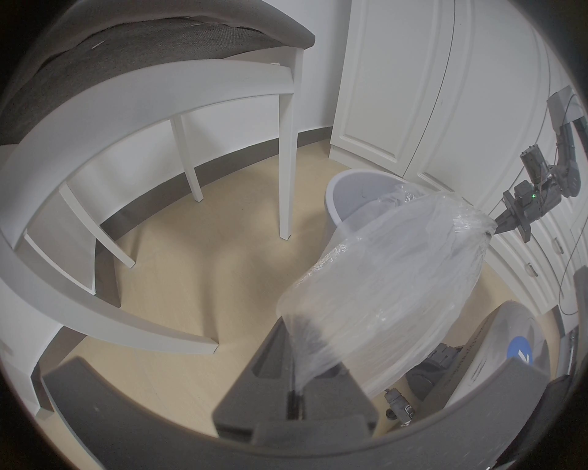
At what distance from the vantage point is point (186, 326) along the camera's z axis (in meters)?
0.280

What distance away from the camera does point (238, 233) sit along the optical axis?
1.486 feet

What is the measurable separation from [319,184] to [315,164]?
178 millimetres

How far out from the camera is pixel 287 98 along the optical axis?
0.189 m

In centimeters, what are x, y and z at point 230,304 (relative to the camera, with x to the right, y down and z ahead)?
(-14.4, 15.5, 32.5)

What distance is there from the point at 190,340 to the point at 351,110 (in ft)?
2.966

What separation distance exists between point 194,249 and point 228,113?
517mm

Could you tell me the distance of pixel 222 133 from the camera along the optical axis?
0.529 metres

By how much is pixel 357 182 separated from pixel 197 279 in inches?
16.63

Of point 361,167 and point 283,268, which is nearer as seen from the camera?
point 283,268

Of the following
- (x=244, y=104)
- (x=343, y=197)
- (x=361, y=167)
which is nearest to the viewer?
(x=343, y=197)

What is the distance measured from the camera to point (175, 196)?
516 mm

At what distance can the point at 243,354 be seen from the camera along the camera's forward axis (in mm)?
262

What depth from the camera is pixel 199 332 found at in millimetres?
277

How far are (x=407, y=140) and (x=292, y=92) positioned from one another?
0.575 metres

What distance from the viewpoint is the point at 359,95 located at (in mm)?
498

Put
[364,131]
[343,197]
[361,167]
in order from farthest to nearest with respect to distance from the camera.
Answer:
[361,167]
[364,131]
[343,197]

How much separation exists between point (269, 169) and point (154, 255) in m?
0.567

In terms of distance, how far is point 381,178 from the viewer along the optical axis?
267mm

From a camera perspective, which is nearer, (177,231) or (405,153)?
(177,231)

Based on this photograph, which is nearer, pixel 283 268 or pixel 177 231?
pixel 283 268

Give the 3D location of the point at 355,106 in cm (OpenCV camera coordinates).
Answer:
(26.5, -55.8, 54.4)

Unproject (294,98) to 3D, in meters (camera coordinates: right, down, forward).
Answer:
(0.000, -0.203, 0.189)
